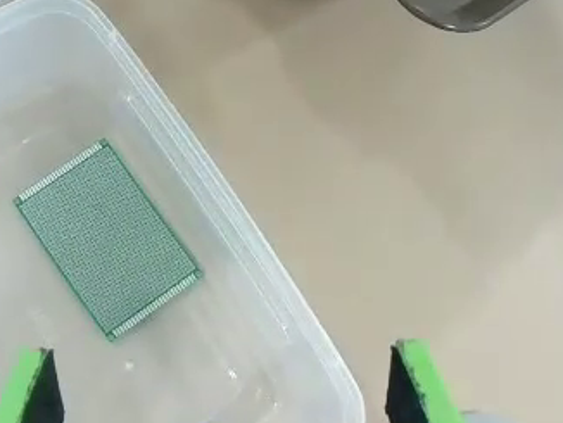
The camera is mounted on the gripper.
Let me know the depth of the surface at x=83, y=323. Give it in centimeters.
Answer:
40.7cm
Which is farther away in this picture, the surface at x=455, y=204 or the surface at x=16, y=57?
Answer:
The surface at x=455, y=204
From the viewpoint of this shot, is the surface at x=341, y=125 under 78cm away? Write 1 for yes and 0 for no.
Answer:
1
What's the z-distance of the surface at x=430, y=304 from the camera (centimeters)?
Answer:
46.7cm
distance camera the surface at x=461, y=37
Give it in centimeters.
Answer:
50.8cm
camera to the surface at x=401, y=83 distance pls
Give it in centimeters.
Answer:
48.7cm
